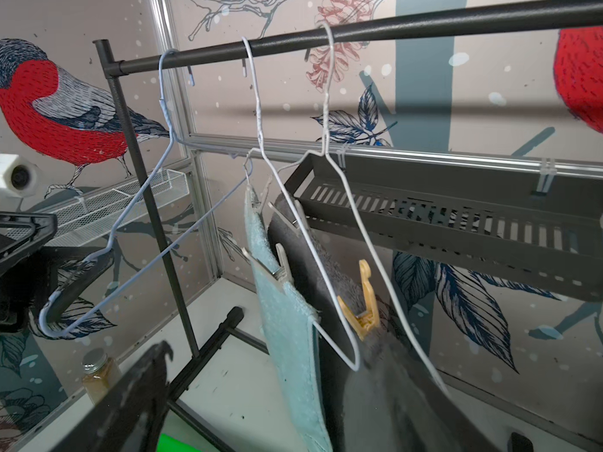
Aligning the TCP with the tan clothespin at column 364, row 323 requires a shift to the right.
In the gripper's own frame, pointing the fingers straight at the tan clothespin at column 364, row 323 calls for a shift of 7.1 cm to the right and 10.5 cm down.
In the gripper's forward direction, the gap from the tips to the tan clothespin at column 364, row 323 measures 10.4 cm.
